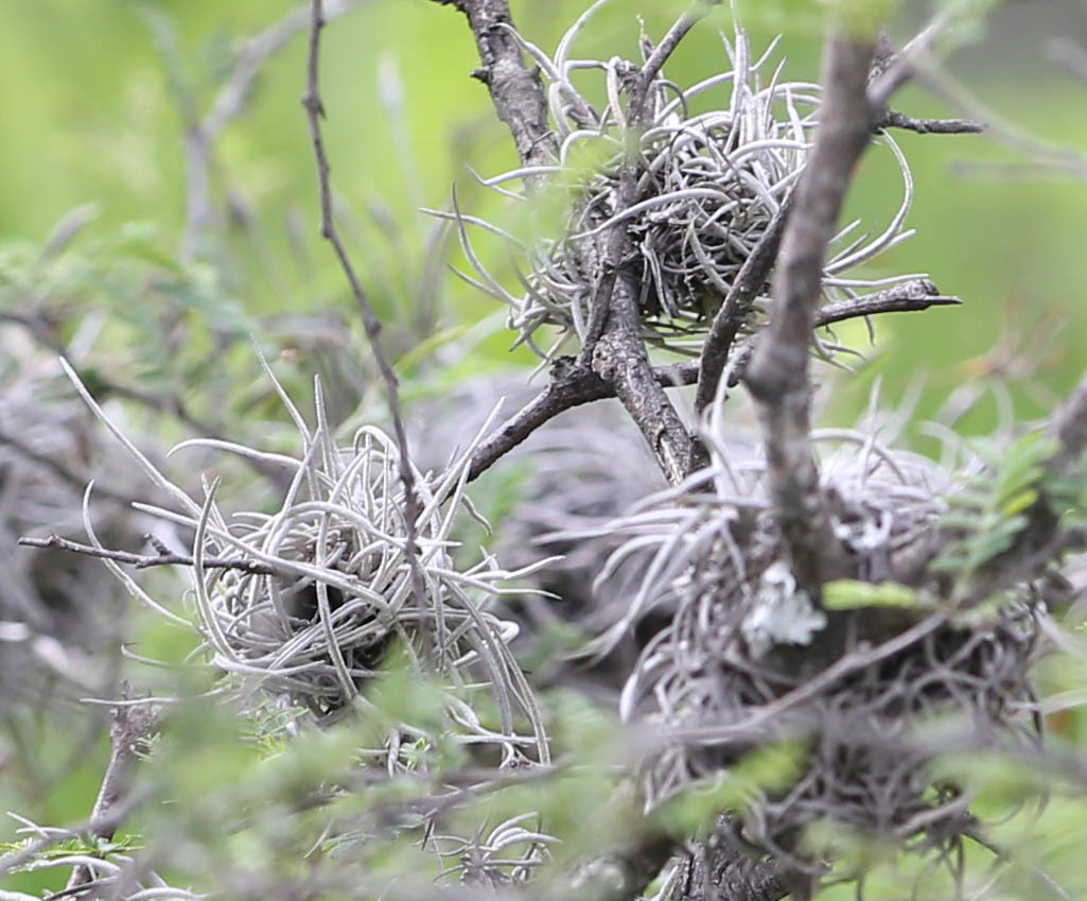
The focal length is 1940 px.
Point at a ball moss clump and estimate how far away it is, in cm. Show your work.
Location: (677, 196)
Opposite edges: (465, 252), (884, 134)
Span in pixels = sqrt((884 - 465)^2 + (252 - 134)^2) = 435 px
Physical span: about 10.3 cm
Distance from the camera = focal length * physical span / span in pixels = 1940 * 10.3 / 435 = 45.9 cm
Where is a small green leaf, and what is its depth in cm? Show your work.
Location: (869, 595)
Opposite edges: (823, 593), (929, 603)
Span in pixels = sqrt((929 - 823)^2 + (603 - 593)^2) = 106 px
Physical span: about 1.8 cm
Distance from the camera = focal length * physical span / span in pixels = 1940 * 1.8 / 106 = 32.9 cm
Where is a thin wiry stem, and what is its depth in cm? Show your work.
Location: (148, 557)
Opposite edges: (18, 542), (284, 572)
Span in pixels = sqrt((284 - 18)^2 + (572 - 542)^2) = 268 px
Physical span: about 5.9 cm
Distance from the camera = focal length * physical span / span in pixels = 1940 * 5.9 / 268 = 42.7 cm
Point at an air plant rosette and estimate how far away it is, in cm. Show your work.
Location: (347, 587)
Opposite edges: (67, 368), (539, 714)
Span in pixels = sqrt((539 - 67)^2 + (714 - 368)^2) = 585 px
Physical span: about 13.2 cm
Distance from the camera = focal length * physical span / span in pixels = 1940 * 13.2 / 585 = 43.8 cm
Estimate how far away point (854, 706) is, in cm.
34.4
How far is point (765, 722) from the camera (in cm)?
34.4
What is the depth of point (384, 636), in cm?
43.8
